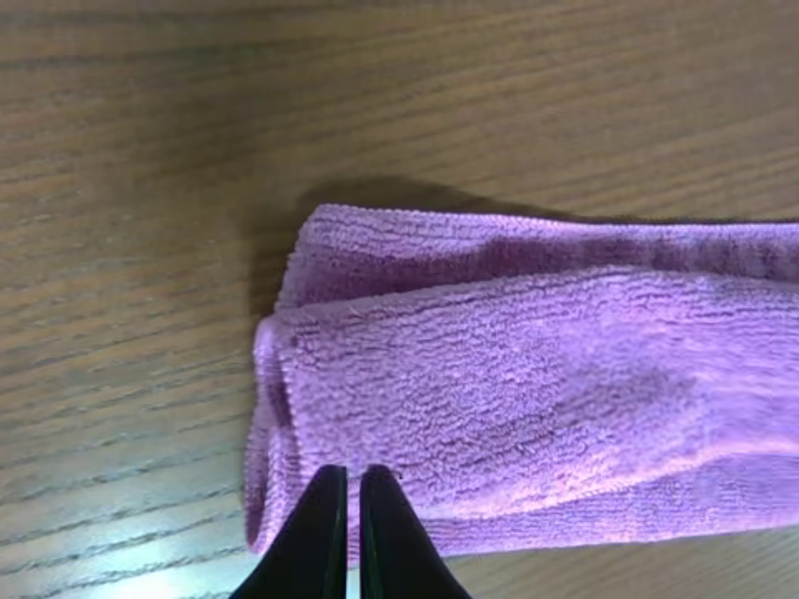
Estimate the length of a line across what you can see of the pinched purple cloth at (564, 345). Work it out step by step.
True span ≈ 11.8 cm
Edge pixels: (561, 545), (567, 224)
Span in the image = √((567 − 561)² + (545 − 224)²) = 321 px
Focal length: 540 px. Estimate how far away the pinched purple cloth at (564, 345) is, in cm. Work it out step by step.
Distance from the camera = focal length × true span ÷ span in the image = 540 × 11.8 ÷ 321 = 19.9 cm
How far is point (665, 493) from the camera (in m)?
0.201
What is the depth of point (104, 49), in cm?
16.6
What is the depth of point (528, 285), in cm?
18.1
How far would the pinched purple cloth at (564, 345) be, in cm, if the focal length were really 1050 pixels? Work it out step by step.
Distance from the camera = focal length × true span ÷ span in the image = 1050 × 11.8 ÷ 321 = 38.6 cm
